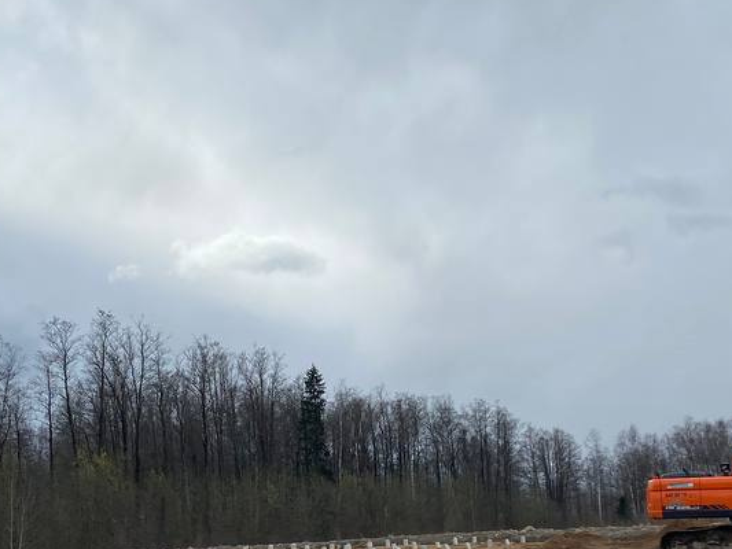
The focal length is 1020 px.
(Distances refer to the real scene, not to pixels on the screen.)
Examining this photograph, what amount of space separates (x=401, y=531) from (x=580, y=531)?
1493 cm

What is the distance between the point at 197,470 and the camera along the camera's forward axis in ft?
216

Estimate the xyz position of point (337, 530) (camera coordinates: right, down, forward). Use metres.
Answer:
(-1.77, 15.50, 60.24)

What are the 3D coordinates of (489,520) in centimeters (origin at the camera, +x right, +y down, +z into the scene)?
(901, 1826, 7429)

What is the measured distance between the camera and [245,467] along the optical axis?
2732 inches

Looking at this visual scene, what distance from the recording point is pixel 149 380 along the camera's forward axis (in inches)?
2534

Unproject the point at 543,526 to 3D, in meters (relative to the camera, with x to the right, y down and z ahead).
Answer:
(13.57, 19.59, 78.14)

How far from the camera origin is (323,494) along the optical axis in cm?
6163

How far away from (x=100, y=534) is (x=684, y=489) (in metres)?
33.7

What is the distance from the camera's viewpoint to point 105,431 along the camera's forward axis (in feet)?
206

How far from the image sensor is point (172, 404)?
65.6 meters

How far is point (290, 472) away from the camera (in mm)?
67757

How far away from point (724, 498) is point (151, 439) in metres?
47.6

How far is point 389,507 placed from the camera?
65.0 meters

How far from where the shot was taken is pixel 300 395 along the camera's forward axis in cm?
7367
